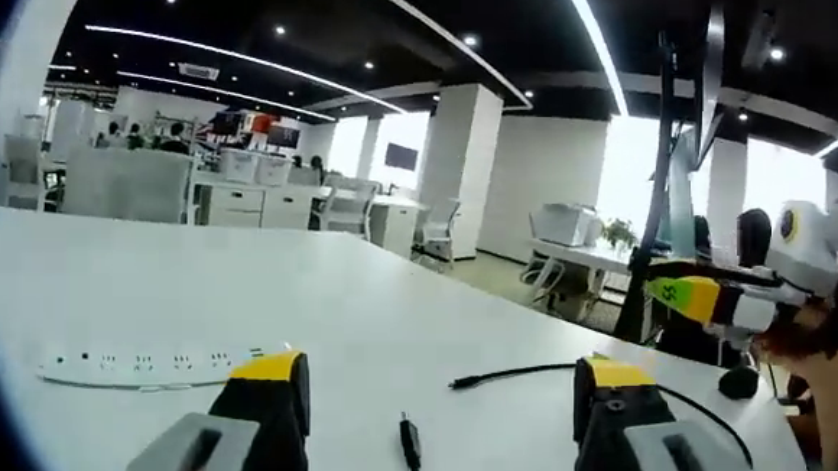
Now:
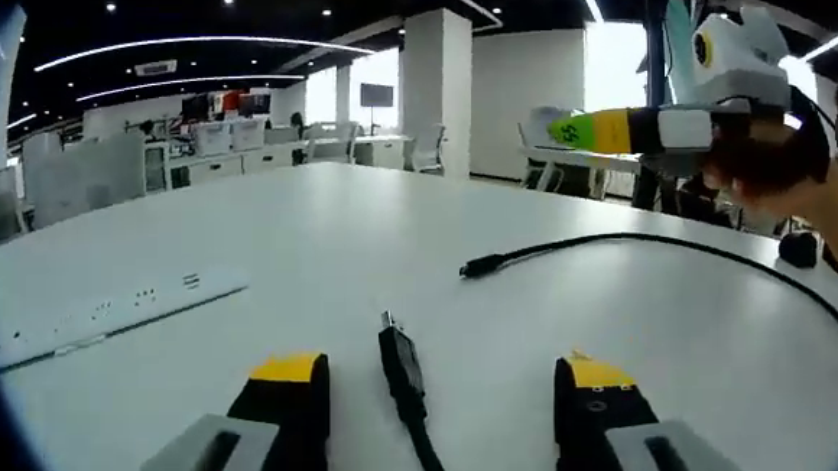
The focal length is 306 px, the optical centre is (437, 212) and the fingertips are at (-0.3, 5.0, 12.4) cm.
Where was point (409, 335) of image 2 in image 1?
[415, 424]
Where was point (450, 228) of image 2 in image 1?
[447, 336]
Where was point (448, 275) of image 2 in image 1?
[439, 383]
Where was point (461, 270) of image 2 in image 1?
[450, 384]
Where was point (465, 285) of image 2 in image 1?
[453, 392]
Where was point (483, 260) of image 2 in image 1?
[468, 377]
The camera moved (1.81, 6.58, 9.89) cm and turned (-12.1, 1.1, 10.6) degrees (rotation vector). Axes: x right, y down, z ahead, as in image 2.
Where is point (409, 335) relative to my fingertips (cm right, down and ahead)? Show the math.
Same point in image 1: (415, 424)
Lens distortion: too large to triangulate
Depth by eye ≈ 14.5 cm
Right of the camera ≈ -1.4 cm
Down from the camera ≈ 6.2 cm
From the fingertips = (right, down, depth) - fingertips = (-1.4, 6.2, 14.5) - (-0.3, 5.0, 12.4) = (-1.1, 1.2, 2.1) cm
Between the fingers? no
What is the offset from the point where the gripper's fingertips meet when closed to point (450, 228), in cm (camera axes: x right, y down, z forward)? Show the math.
Same point in image 1: (447, 336)
Lens distortion: too large to triangulate
Depth by eye ≈ 30.7 cm
Right of the camera = (x - centre x) · depth / focal length = (450 - 437) · 30.7 / 306 = 1.3 cm
Down from the camera = (y - centre y) · depth / focal length = (228 - 212) · 30.7 / 306 = 1.6 cm
From the fingertips = (right, down, depth) - fingertips = (1.3, 1.6, 30.7) - (-0.3, 5.0, 12.4) = (1.6, -3.4, 18.3) cm
Between the fingers? no
